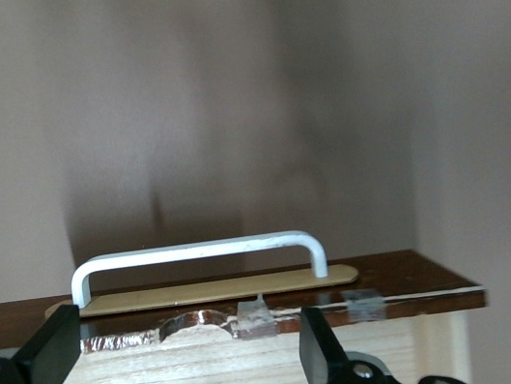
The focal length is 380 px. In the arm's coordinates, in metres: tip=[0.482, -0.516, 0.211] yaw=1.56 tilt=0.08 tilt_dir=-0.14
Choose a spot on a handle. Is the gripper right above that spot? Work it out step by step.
Handle: at (203, 253)
Going straight down, the gripper lands at: (200, 248)
Offset right in the image: about 0.002 m
Offset up in the image: about -0.003 m
Image right, in the arm's axes = (cos(yaw), sin(yaw)) = (cos(1.56), sin(1.56)) = (0.011, 1.000)
Image up, in the arm's axes = (-sin(yaw), cos(yaw)) = (-1.000, 0.011)
Move = offset right * image right + offset up * image up = 0.002 * (0.011, 1.000) + (-0.003) * (-1.000, 0.011) = (0.003, 0.002) m
New position = tip + move = (0.482, -0.516) + (0.003, 0.002) = (0.485, -0.514) m
Distance to move = sqrt(0.003^2 + 0.002^2) = 0.004 m
Lined up (within 0.02 m)? 0.004 < 0.02, so yes
